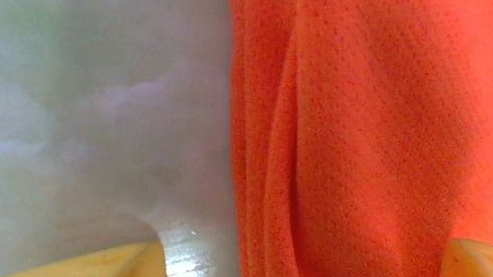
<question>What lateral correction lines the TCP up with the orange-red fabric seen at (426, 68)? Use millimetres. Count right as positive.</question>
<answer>25</answer>
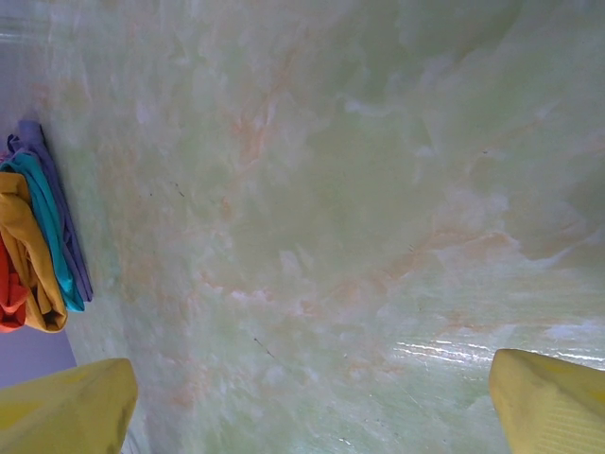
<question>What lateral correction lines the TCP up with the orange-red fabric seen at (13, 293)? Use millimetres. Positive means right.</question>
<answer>-317</answer>
